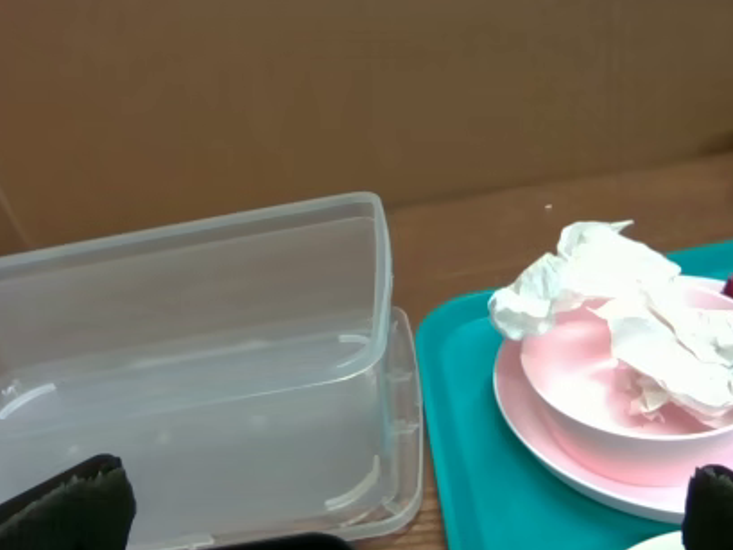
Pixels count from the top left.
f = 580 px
Sideways move to line up with the tub at (142, 369), please. Answer in inches. A rough figure will do. Number only. Positive means right.
-8

Sideways move to line up with the napkins at (651, 323), please. Answer in inches. A rough figure will do. Number only. Count right as positive.
4

Could you estimate how far the napkins at (651, 323) is from the camera? Answer in inches. A rough figure will do. Number only.
11

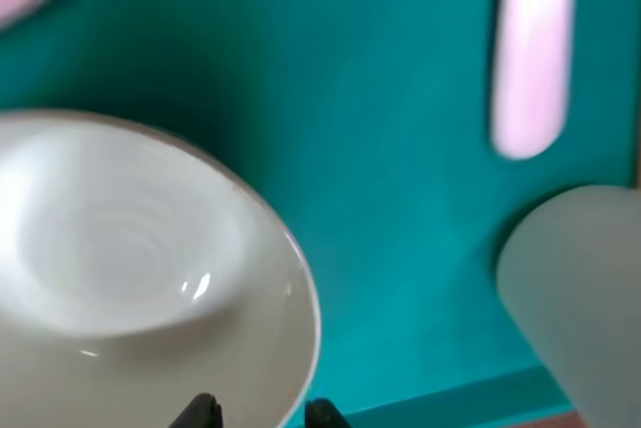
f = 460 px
Sideways move to line up with the white cup, please. Answer in inches. A rough figure will do. Number only. Count right as positive.
4

Could you estimate how far the white cup is from the camera? Answer in inches. A rough figure will do. Number only.
5

